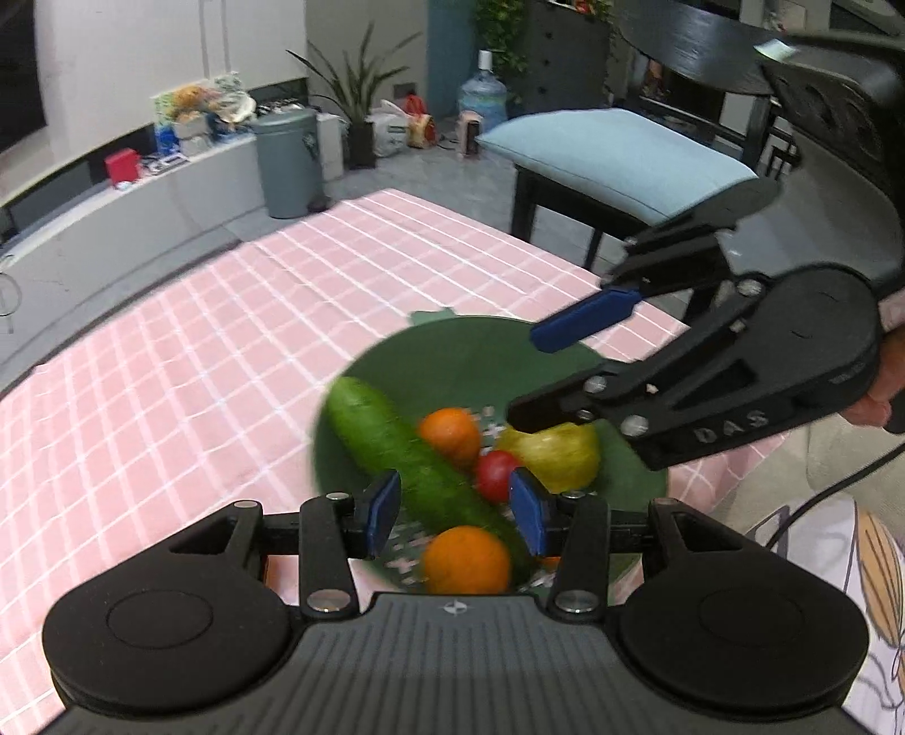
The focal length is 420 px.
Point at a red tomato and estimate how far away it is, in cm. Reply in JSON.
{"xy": [495, 474], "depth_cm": 22.8}
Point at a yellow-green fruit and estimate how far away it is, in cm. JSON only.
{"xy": [557, 455], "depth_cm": 23.4}
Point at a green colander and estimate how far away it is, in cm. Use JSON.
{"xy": [469, 350], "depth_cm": 29.4}
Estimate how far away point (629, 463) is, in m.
0.237
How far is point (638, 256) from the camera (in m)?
0.169
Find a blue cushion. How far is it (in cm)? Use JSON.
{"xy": [617, 155], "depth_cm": 52.6}
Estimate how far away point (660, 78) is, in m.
2.957
